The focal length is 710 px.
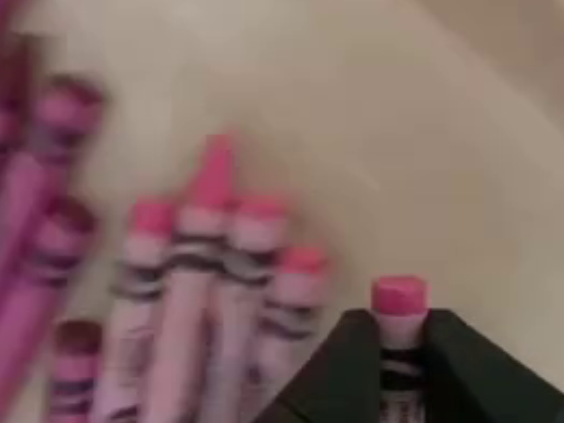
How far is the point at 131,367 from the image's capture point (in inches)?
4.74

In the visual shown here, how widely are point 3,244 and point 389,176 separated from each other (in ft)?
0.215

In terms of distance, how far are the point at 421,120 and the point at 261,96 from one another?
0.027m

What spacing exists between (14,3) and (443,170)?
0.075 m

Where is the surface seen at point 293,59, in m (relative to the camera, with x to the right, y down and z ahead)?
(0.002, -0.025, 0.115)

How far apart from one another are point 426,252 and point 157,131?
5.0 centimetres

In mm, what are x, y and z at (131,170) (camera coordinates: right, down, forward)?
(-25, -7, 121)

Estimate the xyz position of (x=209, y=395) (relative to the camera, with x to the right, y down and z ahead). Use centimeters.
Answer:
(-1.2, 3.1, 12.1)

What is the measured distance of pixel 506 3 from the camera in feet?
0.360

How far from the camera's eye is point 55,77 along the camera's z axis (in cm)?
12.0

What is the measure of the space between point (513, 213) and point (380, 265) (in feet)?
0.078

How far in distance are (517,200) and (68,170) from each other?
7.5cm

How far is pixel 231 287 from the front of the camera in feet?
0.389

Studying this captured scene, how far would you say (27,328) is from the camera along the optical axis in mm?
123

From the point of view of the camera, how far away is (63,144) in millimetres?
118

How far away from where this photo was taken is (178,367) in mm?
119

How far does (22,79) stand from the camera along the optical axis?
119 millimetres

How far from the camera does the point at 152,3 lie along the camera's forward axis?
0.116 meters
